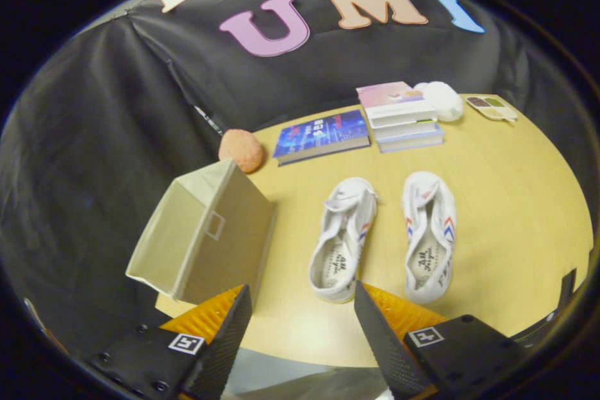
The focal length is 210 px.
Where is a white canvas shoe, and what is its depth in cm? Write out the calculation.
Pixel: (350, 205)
Opposite edges: (320, 232), (362, 244)
Apparent size = √((362 - 320)² + (244 - 232)²) = 44 px
Physical size ≈ 5.8 cm
Depth = focal length · physical size / apparent size = 210 · 5.8 / 44 = 27.7 cm
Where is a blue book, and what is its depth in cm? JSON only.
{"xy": [330, 134], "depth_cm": 50.1}
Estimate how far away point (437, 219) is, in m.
0.226
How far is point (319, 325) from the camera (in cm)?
25.4
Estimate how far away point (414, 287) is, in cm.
19.6
